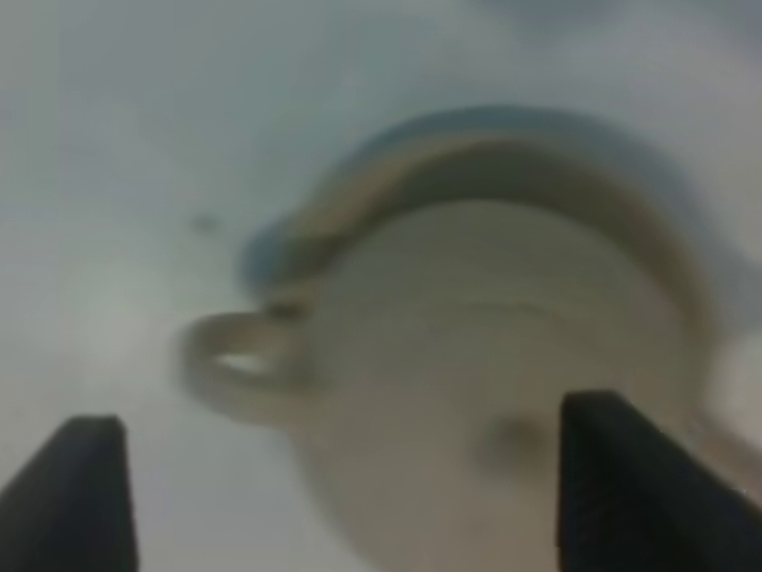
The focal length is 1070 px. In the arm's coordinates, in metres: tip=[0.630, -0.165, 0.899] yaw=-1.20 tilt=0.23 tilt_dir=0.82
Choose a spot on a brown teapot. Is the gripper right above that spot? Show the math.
Brown teapot: pixel (503, 372)
Going straight down, the gripper lands at: (364, 197)
Gap right in the image ≈ 0.033 m
Gap up in the image ≈ -0.036 m
Image right, in the arm's axes = (cos(yaw), sin(yaw)) = (cos(-1.20), sin(-1.20)) = (0.362, -0.932)
Image up, in the arm's axes = (-sin(yaw), cos(yaw)) = (0.932, 0.362)
Move = gap right × image right + gap up × image up = 0.033 × (0.362, -0.932) + (-0.036) × (0.932, 0.362) = (-0.022, -0.044) m
Goal = tip + move = (0.630, -0.165) + (-0.022, -0.044) = (0.608, -0.209) m
Length of the move = √((-0.022)² + (-0.044)²) = 0.049 m
Lined up (within 0.02 m)? 0.049 ≥ 0.02, so no
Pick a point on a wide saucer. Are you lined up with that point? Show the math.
Wide saucer: pixel (503, 174)
Going straight down, the gripper lands at: (364, 197)
Gap right in the image ≈ 0.034 m
Gap up in the image ≈ 0.006 m
Image right, in the arm's axes = (cos(yaw), sin(yaw)) = (cos(-1.20), sin(-1.20)) = (0.362, -0.932)
Image up, in the arm's axes = (-sin(yaw), cos(yaw)) = (0.932, 0.362)
Move = gap right × image right + gap up × image up = 0.034 × (0.362, -0.932) + 0.006 × (0.932, 0.362) = (0.018, -0.030) m
Goal = tip + move = (0.630, -0.165) + (0.018, -0.030) = (0.648, -0.195) m
Length of the move = √(0.018² + (-0.030)²) = 0.035 m
Lined up (within 0.02 m)? 0.035 ≥ 0.02, so no
